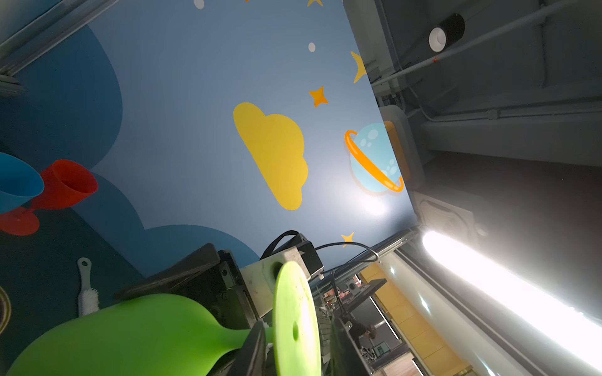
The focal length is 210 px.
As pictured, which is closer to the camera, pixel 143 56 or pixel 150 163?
pixel 143 56

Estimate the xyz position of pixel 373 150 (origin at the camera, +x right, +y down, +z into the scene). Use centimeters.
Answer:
(27.2, -19.0, 74.1)

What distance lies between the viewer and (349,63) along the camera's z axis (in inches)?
25.10

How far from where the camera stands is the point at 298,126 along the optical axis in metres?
0.670

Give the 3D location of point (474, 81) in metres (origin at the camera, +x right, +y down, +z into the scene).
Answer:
(2.072, -1.392, 2.460)

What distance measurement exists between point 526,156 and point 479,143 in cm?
40.1

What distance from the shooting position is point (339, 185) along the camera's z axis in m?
0.758

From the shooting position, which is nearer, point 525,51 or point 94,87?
point 94,87

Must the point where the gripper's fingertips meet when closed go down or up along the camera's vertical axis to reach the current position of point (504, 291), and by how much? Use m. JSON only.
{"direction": "down", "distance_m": 0.136}

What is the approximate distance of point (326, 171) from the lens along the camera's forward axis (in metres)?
0.733

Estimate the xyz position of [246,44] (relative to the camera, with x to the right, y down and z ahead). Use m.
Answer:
(-0.136, -0.421, 0.579)

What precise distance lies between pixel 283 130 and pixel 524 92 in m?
2.806

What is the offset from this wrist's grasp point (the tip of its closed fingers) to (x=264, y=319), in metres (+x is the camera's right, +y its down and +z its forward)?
(-0.035, 0.067, 0.148)

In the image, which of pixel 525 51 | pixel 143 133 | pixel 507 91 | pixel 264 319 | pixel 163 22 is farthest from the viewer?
pixel 507 91

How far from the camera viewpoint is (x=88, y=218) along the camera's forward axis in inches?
25.46

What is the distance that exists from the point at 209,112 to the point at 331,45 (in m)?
0.401

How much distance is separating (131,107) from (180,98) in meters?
0.129

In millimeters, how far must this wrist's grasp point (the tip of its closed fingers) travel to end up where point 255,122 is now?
637

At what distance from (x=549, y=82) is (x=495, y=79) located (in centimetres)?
45.7

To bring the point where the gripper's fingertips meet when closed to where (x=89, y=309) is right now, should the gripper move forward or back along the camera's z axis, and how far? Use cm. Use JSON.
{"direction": "forward", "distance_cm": 39.3}

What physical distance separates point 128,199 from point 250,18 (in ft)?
1.975

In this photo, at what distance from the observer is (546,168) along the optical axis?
217.3 centimetres

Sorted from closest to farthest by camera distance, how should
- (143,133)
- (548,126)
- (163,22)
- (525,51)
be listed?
1. (163,22)
2. (143,133)
3. (548,126)
4. (525,51)

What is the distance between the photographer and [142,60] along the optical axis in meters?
0.552

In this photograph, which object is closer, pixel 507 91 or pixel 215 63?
pixel 215 63

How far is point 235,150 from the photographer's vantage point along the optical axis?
25.97 inches

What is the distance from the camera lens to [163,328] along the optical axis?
4.72 inches
